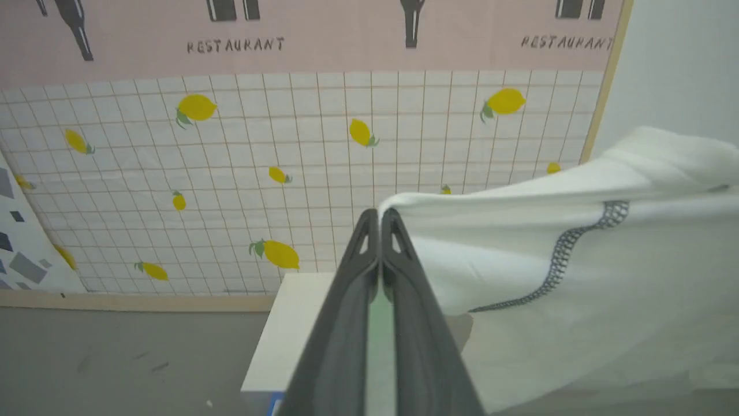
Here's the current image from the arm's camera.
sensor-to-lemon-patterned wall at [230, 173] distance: 594 millimeters.
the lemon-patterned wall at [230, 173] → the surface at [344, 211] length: 252 millimeters.
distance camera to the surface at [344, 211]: 638 millimeters.
